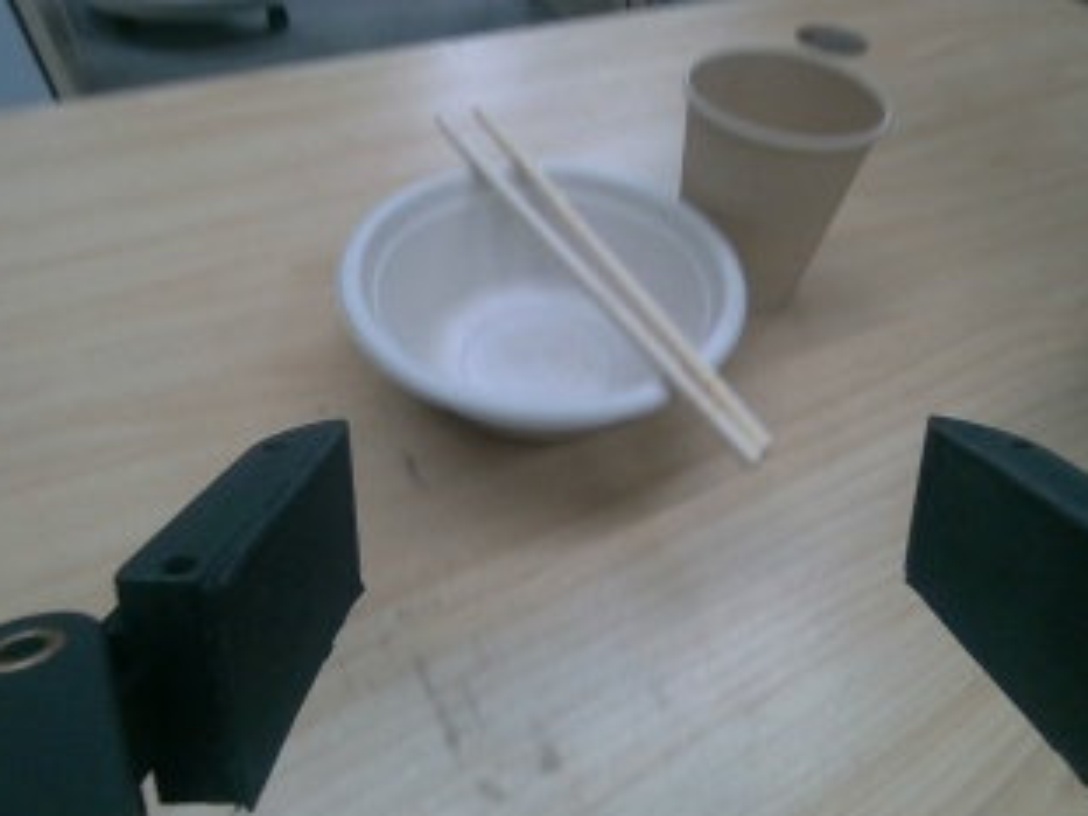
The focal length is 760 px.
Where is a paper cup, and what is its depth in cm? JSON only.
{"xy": [785, 148], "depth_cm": 24.6}
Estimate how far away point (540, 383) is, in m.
0.28
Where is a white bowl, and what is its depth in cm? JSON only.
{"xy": [516, 323], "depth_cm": 29.5}
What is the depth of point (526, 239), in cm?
29.9
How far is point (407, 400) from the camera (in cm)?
27.2
